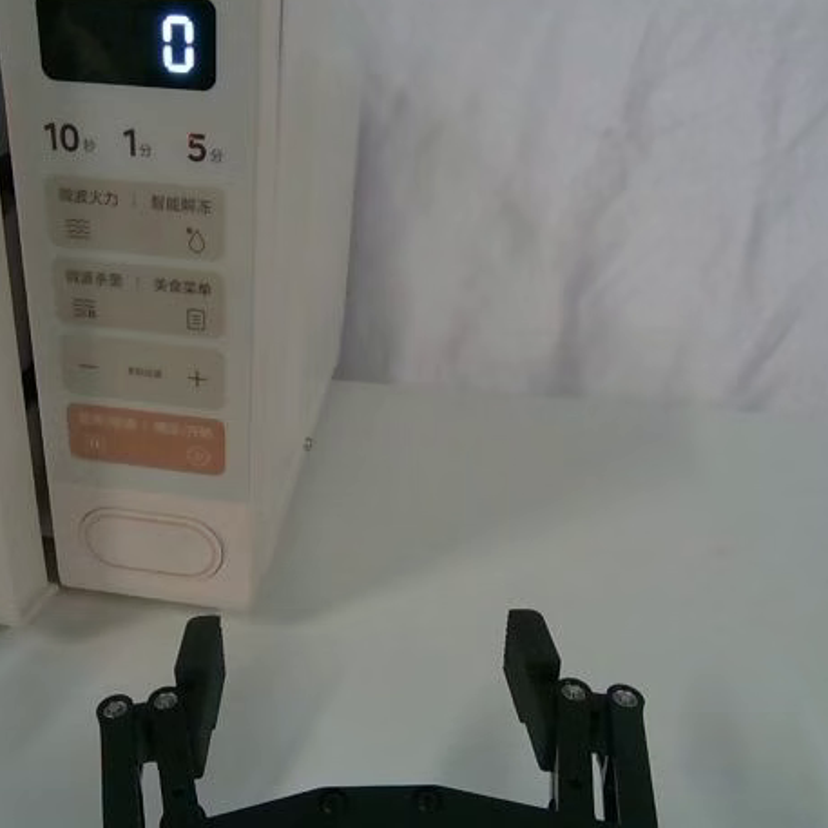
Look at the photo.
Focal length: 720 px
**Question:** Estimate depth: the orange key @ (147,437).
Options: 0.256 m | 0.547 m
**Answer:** 0.256 m

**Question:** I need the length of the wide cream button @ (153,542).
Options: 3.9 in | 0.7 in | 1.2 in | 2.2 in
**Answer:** 2.2 in

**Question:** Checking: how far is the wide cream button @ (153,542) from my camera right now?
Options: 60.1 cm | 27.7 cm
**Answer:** 27.7 cm

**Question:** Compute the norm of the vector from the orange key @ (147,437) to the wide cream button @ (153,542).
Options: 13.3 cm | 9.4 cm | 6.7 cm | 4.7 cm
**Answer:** 4.7 cm

